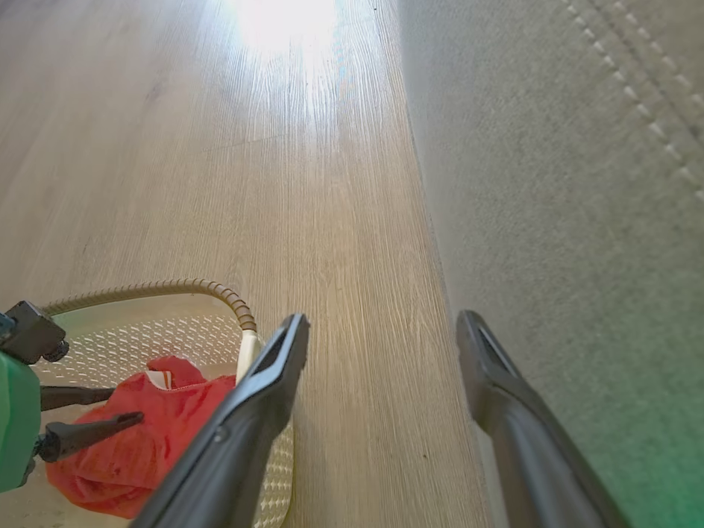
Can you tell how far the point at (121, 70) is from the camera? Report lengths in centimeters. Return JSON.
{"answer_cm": 83.7}
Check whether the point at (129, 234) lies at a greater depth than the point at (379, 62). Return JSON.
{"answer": false}
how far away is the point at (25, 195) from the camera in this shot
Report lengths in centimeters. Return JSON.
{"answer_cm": 68.0}
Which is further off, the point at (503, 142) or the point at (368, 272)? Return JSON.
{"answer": "point at (368, 272)"}
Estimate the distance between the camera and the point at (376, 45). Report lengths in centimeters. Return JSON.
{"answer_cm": 69.1}
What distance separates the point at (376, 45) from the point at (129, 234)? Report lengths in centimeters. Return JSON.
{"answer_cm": 54.1}
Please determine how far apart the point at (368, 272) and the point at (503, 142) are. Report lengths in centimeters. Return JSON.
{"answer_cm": 32.3}
